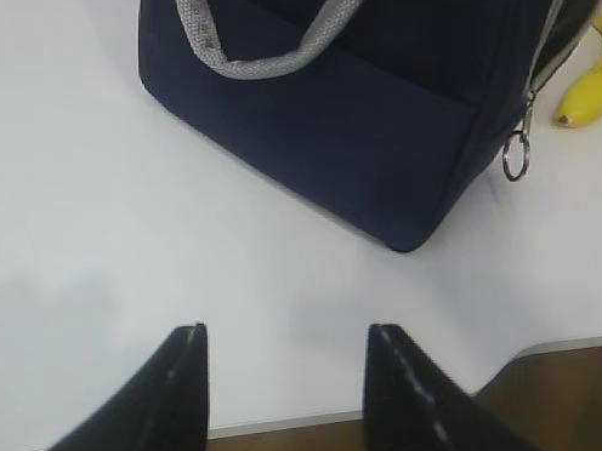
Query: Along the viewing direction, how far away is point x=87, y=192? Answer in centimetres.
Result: 34 cm
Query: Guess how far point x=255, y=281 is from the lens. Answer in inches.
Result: 13 in
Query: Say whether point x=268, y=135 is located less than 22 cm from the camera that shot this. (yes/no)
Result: no
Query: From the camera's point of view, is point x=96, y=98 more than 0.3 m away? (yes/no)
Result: yes
